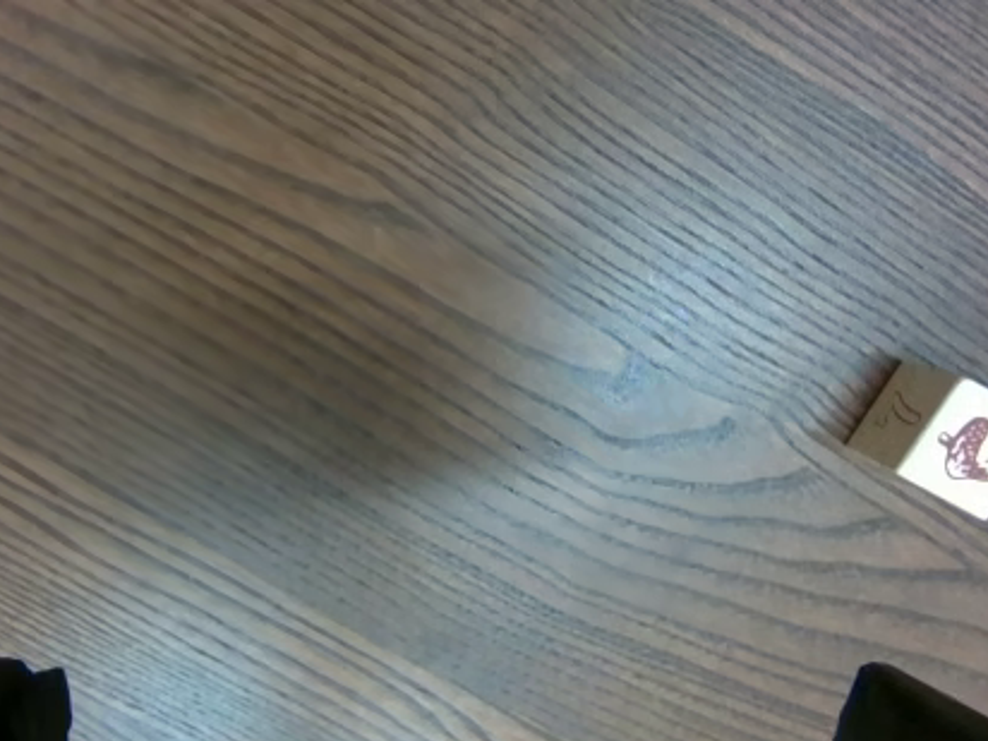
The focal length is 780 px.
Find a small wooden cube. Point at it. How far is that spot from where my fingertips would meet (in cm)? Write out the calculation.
Where the fingertips would meet: pixel (414, 709), depth ≈ 9.5 cm
Small wooden cube: pixel (955, 435), depth ≈ 20.6 cm
Forward = object depth - fingertip depth = 20.6 - 9.5 = 11.1 cm
Right of the fingertips ≈ 14.3 cm
Down from the fingertips ≈ -3.3 cm
Straight-line distance = √(forward² + right² + down²) = √(11.1² + 14.3² + (-3.3)²) = 18.4 cm
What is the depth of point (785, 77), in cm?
21.6
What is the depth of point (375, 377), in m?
0.236
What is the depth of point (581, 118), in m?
0.218
